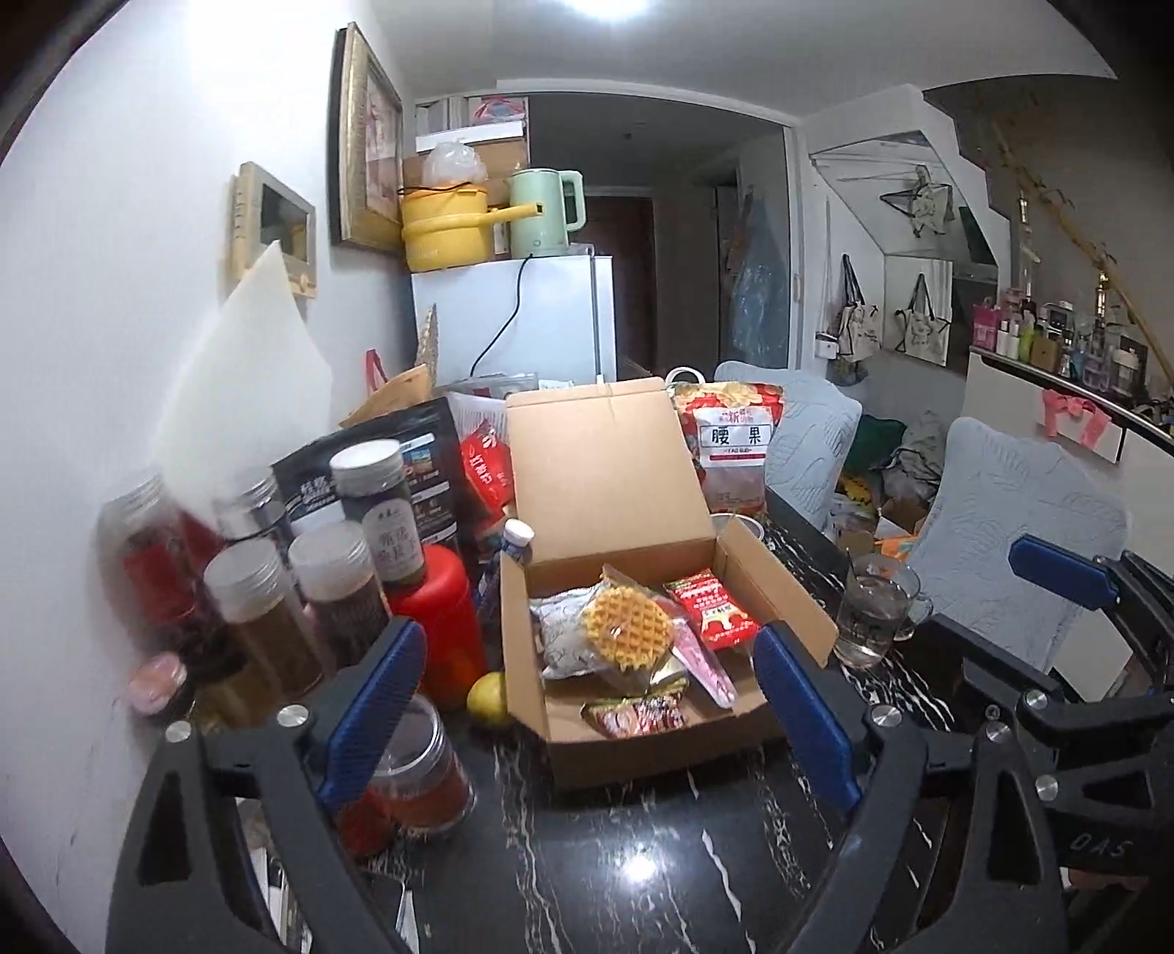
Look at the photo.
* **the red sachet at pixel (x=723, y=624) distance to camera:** 43 centimeters
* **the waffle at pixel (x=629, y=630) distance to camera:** 41 centimeters
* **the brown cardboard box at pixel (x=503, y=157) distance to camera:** 99 centimeters
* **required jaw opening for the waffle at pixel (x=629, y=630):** 9 centimeters
